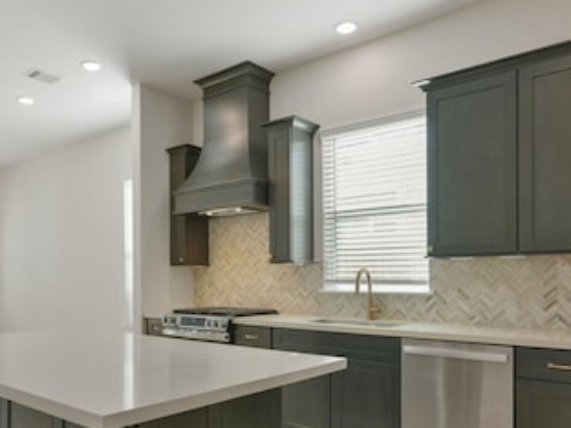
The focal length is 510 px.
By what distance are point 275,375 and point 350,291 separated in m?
2.55

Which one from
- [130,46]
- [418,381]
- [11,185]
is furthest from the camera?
[11,185]

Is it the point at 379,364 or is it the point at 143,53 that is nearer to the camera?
the point at 379,364

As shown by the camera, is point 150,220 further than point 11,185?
No

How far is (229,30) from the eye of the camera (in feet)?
13.1

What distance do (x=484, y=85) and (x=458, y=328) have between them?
1.52 m

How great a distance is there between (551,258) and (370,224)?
1.30 metres

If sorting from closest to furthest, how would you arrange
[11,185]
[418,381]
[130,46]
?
[418,381] → [130,46] → [11,185]

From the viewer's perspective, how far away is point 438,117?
3531 millimetres

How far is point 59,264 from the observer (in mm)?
6976

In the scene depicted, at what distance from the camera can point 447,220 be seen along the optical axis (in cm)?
340

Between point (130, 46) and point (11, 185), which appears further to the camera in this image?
point (11, 185)

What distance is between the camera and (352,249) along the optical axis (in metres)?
4.21

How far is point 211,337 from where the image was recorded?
13.1ft

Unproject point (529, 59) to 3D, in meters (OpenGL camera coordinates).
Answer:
(1.40, 0.86, -3.22)

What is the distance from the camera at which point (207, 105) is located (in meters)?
4.90

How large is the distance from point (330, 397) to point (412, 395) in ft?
2.03

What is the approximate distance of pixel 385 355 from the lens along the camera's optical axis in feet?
10.6

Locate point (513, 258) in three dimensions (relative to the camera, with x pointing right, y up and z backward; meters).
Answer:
(1.47, -0.31, -3.42)

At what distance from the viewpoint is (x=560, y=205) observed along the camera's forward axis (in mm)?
3016

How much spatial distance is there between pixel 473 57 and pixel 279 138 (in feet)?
4.96

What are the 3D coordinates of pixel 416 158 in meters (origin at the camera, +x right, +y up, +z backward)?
(0.95, 0.39, -3.96)

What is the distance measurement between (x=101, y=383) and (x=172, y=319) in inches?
111
